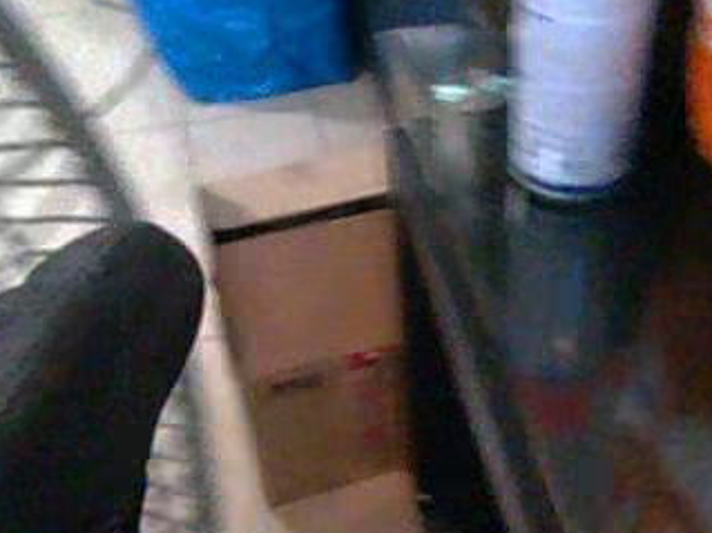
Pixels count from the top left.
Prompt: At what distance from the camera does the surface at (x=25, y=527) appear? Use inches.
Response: 2.7

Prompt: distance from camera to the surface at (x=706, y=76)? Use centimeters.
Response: 37.2

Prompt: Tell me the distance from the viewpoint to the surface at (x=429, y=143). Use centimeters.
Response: 52.2

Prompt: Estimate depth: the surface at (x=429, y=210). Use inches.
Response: 19.9

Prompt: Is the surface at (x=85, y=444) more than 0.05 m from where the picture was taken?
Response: Yep

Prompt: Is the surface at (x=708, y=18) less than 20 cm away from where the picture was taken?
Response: Nope

